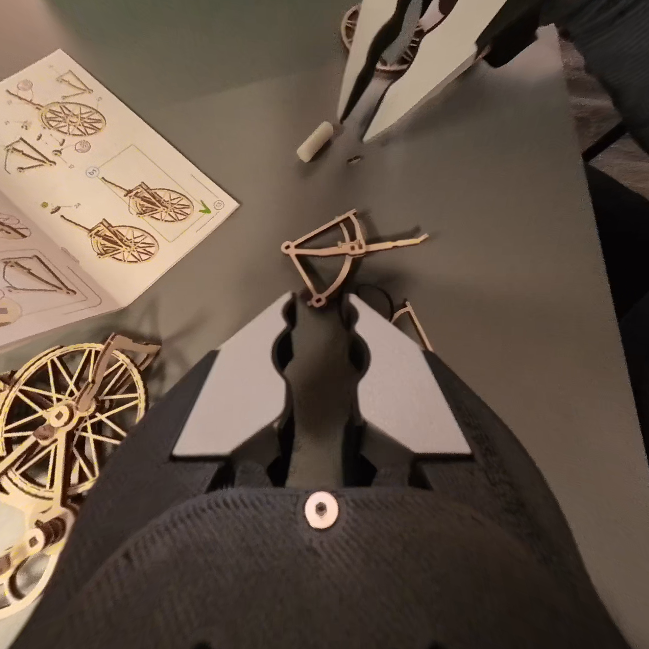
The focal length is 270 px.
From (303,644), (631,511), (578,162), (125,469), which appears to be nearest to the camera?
(303,644)

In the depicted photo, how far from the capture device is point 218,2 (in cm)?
19.7

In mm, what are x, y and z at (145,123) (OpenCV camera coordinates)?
(-113, -127, 172)

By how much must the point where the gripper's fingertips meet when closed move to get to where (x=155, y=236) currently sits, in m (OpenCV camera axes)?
(-0.098, -0.036, 0.006)

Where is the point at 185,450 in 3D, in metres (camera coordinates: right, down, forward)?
(-0.032, 0.029, 0.064)

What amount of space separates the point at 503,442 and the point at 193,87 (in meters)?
0.255

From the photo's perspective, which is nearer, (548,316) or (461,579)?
(461,579)

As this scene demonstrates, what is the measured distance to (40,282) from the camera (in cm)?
13.2

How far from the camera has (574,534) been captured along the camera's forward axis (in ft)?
0.471

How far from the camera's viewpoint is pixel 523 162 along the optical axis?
191 mm

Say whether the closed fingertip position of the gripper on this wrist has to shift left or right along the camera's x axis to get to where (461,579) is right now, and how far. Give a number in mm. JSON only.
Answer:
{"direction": "right", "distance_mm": 21}

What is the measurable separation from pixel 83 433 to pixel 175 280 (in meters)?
0.084

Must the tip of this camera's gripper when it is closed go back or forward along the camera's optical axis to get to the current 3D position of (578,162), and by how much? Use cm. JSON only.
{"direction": "forward", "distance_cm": 4.2}

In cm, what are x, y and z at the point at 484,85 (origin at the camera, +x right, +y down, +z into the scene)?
(11.8, -17.7, 20.2)

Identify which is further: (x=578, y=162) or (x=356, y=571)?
(x=578, y=162)

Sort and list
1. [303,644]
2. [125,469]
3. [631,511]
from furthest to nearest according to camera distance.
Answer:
1. [631,511]
2. [125,469]
3. [303,644]

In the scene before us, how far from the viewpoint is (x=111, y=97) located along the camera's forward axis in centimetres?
17.4

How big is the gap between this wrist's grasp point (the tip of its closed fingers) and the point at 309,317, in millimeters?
15

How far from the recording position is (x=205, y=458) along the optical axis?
6.2 cm

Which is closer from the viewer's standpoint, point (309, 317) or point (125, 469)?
point (125, 469)

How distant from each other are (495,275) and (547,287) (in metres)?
0.034

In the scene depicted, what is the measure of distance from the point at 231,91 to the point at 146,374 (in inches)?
7.44

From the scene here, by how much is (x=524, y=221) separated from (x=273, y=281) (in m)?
0.169

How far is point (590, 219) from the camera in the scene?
18.5cm

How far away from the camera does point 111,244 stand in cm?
15.5

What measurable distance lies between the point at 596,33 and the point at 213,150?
26.6cm

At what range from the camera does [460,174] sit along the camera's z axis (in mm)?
184
